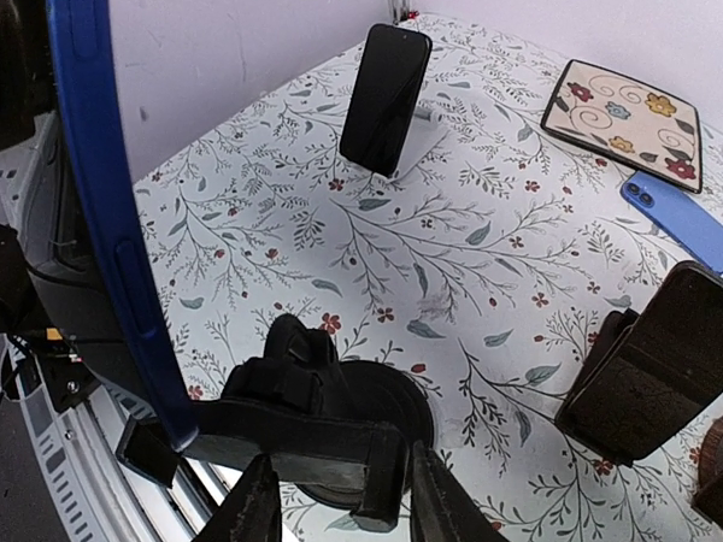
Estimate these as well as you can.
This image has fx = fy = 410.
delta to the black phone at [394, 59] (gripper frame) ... Right: 5.3 centimeters, up: 10.7 centimeters, forward: 34.1 centimeters.
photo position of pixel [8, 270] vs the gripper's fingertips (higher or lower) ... Higher.
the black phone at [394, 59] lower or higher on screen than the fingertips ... Higher.
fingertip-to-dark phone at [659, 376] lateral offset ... Right: 18.1 centimeters.
